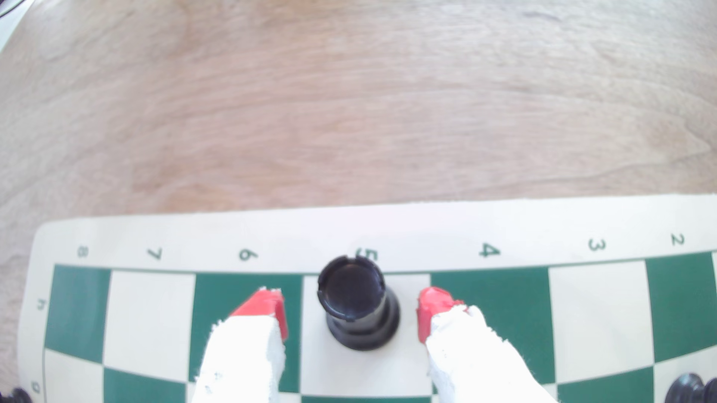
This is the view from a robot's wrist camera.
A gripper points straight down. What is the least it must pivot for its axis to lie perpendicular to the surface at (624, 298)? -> 0 degrees
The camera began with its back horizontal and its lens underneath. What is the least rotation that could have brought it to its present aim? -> 27 degrees
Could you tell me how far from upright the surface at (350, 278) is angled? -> 77 degrees
